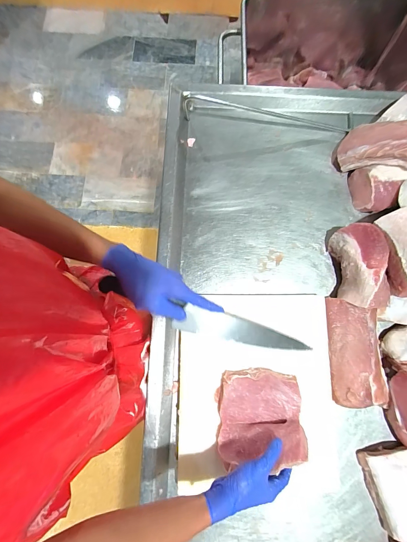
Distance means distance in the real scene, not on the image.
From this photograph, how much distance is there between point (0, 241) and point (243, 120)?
61.3cm

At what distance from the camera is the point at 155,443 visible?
0.532m

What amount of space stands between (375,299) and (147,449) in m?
0.535

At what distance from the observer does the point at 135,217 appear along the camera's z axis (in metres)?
1.537

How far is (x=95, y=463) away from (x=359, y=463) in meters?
1.105

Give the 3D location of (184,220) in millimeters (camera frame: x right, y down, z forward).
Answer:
(-43, -118, 644)

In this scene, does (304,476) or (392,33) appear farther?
(392,33)

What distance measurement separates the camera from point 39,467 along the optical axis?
21.9 cm

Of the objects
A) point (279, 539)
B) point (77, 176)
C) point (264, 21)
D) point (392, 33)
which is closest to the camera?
point (279, 539)

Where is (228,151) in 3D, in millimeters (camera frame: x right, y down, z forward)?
(61, -289, 670)

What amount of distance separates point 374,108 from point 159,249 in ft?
2.027

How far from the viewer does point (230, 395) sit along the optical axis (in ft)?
1.714

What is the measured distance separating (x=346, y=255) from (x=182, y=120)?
0.484 meters

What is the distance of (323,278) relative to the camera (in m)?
0.615

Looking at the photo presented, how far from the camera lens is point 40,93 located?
1.726m

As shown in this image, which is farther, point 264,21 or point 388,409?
point 264,21

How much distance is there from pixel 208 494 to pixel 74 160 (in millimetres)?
1753

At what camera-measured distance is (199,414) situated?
534 millimetres

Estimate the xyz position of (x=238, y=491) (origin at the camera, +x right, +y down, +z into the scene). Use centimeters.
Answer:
(5.3, 33.1, 41.0)

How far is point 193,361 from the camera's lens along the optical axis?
55.1cm

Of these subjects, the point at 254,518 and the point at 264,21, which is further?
the point at 264,21

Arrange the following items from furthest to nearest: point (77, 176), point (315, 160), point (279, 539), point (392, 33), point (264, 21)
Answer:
point (77, 176), point (264, 21), point (392, 33), point (315, 160), point (279, 539)

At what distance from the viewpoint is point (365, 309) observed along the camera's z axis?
0.550 m
